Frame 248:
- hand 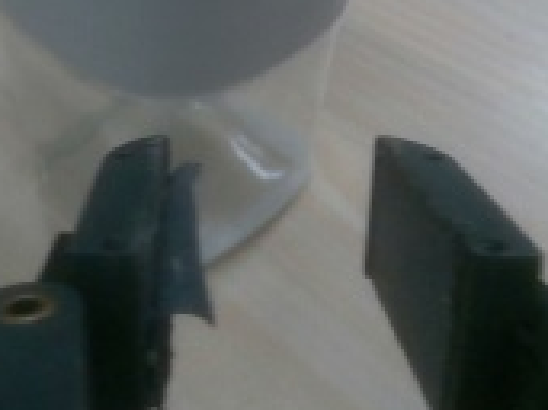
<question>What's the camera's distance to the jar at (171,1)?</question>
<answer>123mm</answer>
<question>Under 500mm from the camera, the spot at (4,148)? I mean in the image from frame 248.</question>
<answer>Yes</answer>
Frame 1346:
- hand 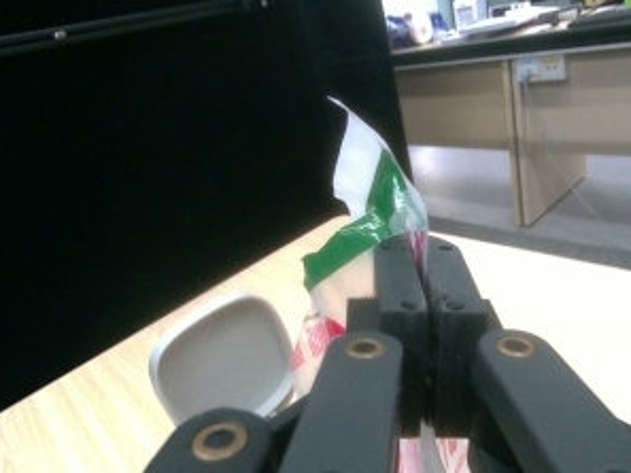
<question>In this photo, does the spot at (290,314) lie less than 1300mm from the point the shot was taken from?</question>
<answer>Yes</answer>
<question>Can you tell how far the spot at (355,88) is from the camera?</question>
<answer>1572mm</answer>
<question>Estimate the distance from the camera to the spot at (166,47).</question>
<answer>1212mm</answer>
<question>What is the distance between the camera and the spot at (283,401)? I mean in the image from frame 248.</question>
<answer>176mm</answer>
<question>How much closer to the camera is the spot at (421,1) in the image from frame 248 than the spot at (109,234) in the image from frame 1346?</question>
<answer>892mm</answer>
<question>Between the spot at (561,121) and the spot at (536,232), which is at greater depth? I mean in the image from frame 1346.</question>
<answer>The spot at (536,232)</answer>
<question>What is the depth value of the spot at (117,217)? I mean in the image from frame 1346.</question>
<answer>1194mm</answer>
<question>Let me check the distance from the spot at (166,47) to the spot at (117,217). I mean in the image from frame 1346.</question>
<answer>443mm</answer>
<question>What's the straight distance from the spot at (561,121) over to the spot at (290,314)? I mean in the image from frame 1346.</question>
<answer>1528mm</answer>
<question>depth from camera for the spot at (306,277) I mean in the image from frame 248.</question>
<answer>200mm</answer>
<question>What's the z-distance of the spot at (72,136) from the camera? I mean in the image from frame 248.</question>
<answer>225mm</answer>
